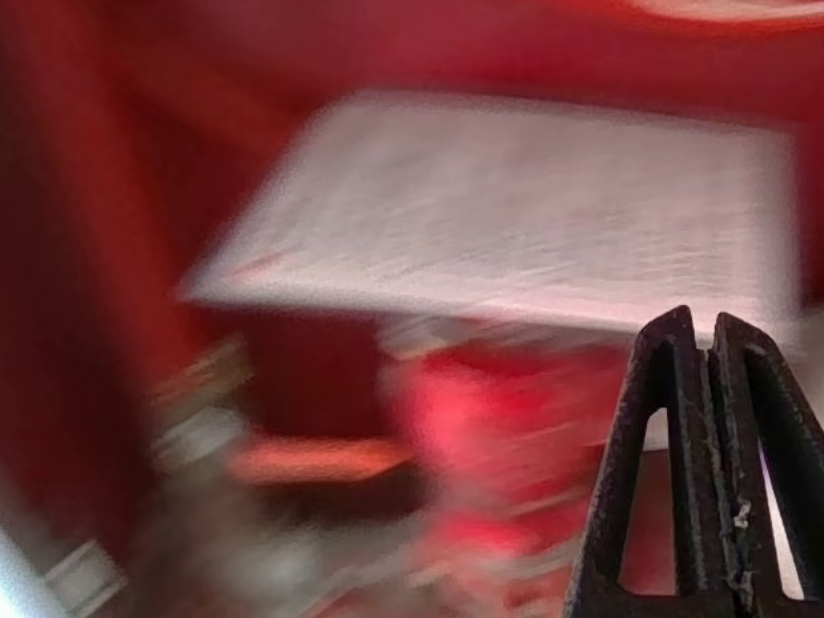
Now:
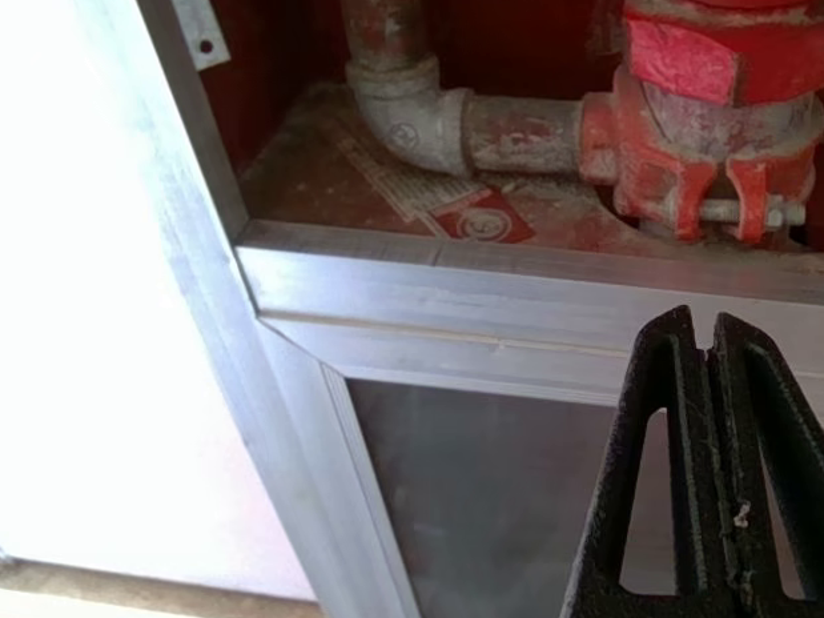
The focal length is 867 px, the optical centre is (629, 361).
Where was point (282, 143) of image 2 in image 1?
[147, 570]
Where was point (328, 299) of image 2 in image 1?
out of view
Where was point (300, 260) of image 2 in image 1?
out of view
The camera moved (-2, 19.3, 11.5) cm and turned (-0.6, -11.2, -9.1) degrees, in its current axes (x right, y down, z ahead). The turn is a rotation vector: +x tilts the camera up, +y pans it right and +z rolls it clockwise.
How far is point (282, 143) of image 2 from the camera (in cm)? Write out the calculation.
Same point in image 1: (147, 570)
Lens distortion: small
Without the rotation = (147, 570) rotated by (0.6, 11.2, 9.1) degrees = (326, 484)
Disparity in y = 484 − 143 = 341 px
Pixels from centre = 484 − 361 = 123 px
Depth = (focal length × move down − pixels from centre × move ahead) / disparity = (867 × 19.3 − 123 × 11.5) / 341 = (16733.1 − 1414.5) / 341 = 15318.6 / 341 = 44.9 cm
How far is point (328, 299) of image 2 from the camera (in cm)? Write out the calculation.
Same point in image 1: out of view, so can't triangulate
Estimated depth ≈ 37.6 cm
